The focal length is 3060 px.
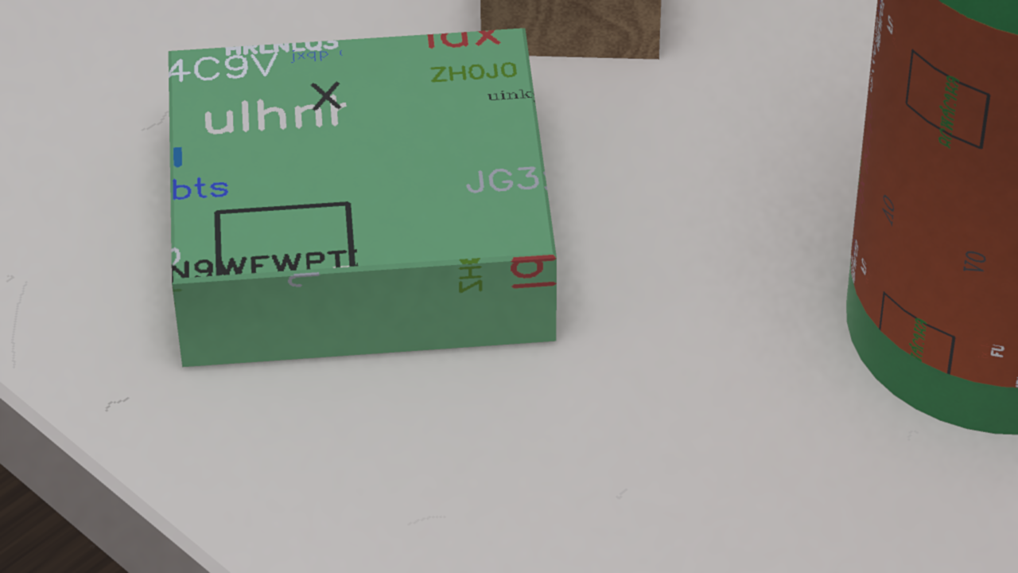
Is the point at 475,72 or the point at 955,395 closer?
the point at 955,395

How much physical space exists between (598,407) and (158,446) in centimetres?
9.4

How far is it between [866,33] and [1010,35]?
16.6 centimetres

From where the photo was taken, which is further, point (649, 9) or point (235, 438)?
point (649, 9)

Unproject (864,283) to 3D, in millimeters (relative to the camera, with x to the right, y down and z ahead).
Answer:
(75, -1, 646)

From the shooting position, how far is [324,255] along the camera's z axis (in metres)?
0.64

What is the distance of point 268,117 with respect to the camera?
2.212ft

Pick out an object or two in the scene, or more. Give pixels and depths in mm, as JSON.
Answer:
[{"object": "box", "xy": [358, 198], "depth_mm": 656}]

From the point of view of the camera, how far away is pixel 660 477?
0.64 metres

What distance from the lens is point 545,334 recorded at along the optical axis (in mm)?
662

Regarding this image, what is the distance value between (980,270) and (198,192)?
0.553ft

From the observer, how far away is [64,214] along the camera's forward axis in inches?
27.27

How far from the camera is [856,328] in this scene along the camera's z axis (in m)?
0.66

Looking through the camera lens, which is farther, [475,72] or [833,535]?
[475,72]

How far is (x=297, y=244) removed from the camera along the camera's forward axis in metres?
0.65

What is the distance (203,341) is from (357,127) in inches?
2.34

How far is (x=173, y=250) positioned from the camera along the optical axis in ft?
2.12

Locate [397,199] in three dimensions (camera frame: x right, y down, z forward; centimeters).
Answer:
(-2.4, -1.9, 65.6)
